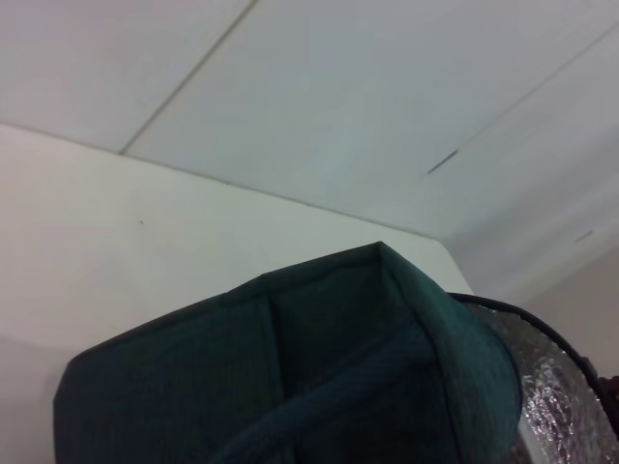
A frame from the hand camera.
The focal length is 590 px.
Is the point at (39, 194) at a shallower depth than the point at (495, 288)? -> Yes.
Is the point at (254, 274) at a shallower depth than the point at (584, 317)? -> Yes.
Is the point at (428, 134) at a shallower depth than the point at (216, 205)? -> No.
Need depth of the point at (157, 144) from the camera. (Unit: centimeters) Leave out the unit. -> 48
